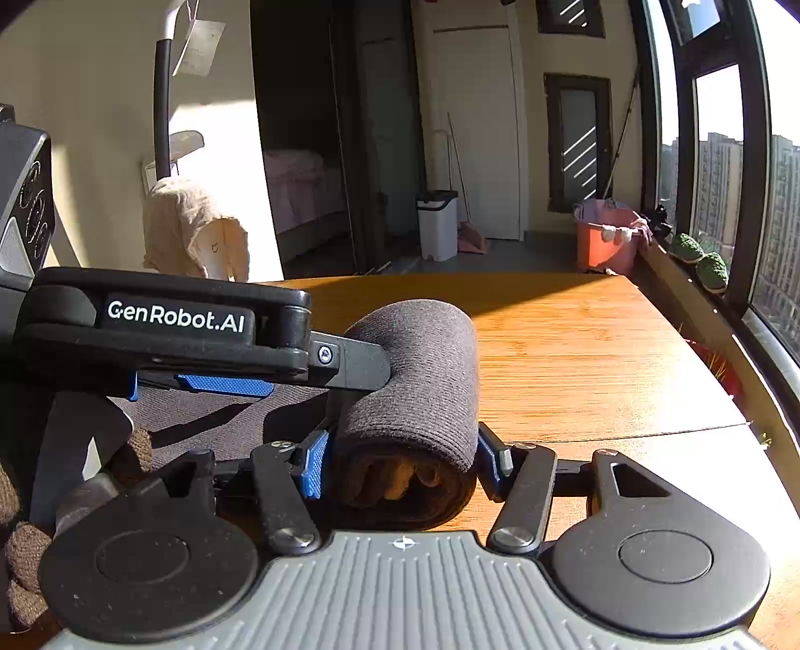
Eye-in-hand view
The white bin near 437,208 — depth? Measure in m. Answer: 1.961 m
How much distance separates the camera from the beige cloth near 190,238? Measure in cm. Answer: 46.7 cm
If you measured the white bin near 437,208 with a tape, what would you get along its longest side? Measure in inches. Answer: 16.4 in
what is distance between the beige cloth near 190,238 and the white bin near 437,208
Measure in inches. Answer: 66.0 in
